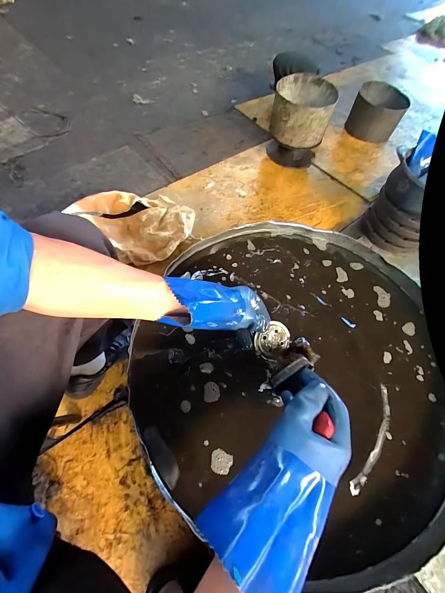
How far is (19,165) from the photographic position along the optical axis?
1125 mm

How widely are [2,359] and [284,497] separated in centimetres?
38.4

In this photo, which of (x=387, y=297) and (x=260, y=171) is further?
(x=260, y=171)

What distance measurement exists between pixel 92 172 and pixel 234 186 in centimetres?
66.3

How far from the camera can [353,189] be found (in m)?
1.248

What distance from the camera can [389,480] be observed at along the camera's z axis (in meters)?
0.382

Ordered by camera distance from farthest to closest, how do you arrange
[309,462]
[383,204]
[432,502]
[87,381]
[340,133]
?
[340,133]
[383,204]
[87,381]
[432,502]
[309,462]

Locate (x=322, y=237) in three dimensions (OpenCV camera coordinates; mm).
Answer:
(224, -133, 587)

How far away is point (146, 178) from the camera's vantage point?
1188 mm

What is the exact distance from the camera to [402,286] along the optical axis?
54.4cm

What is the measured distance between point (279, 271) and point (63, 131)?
1.338m

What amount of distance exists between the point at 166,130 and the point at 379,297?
52.93 inches

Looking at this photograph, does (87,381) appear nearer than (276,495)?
No

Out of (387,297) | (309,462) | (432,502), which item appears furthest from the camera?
(387,297)

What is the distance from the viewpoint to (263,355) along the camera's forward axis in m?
0.465

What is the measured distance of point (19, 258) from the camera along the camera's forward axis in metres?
0.274

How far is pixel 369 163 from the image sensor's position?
4.464 ft

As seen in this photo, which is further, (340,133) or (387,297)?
(340,133)

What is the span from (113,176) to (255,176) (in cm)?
67.0

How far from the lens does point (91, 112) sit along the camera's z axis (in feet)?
4.535

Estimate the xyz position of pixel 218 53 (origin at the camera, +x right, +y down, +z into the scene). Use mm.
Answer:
(-26, -1564, 1690)

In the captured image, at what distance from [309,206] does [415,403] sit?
3.270 ft

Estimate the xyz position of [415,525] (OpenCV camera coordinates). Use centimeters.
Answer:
(26.3, 31.2, 35.8)
